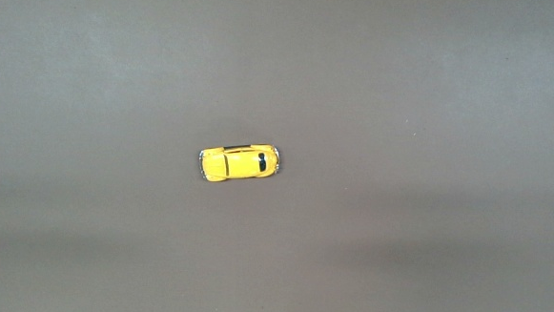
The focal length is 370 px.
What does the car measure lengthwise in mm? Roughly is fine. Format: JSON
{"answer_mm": 112}
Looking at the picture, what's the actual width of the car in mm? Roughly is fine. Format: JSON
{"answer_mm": 44}
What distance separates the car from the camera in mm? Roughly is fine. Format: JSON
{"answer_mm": 502}
